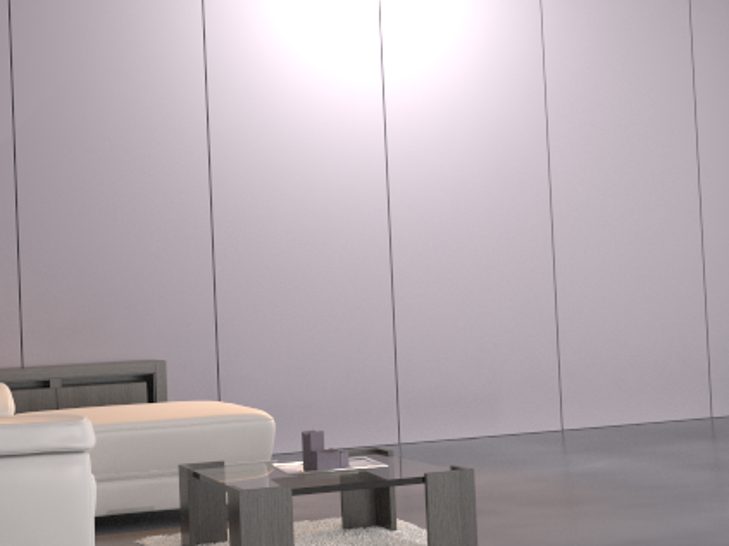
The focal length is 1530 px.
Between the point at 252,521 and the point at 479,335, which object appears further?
the point at 479,335

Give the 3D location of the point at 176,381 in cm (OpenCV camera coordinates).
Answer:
(-98, 57, 819)

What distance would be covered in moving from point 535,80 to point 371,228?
1.34m

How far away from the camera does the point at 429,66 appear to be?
8678 mm

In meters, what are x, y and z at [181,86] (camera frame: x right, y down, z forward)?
(-0.97, -1.00, 8.26)

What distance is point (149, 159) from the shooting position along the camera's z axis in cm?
819

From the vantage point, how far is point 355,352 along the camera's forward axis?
8489mm

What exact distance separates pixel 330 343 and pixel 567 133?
1898 millimetres

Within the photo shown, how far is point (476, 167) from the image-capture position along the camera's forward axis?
8744 millimetres

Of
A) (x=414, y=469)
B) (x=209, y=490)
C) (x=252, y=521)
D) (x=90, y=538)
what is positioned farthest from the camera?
(x=209, y=490)

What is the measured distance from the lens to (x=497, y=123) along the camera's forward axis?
879 centimetres

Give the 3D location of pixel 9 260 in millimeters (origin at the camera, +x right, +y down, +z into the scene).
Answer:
(-1799, -63, 7963)

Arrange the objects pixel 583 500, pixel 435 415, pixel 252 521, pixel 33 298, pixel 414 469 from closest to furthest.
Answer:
pixel 252 521 → pixel 414 469 → pixel 583 500 → pixel 33 298 → pixel 435 415

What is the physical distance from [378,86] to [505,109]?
780 mm

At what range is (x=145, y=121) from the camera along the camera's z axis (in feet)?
26.9

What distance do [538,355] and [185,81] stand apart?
254cm

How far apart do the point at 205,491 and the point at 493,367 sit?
3.81 meters

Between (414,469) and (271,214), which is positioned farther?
(271,214)

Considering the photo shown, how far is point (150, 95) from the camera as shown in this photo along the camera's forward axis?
8206 millimetres

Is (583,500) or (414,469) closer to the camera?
(414,469)

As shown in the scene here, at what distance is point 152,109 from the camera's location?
8.21 meters

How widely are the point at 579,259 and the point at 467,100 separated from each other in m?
1.15

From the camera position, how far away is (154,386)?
7765mm
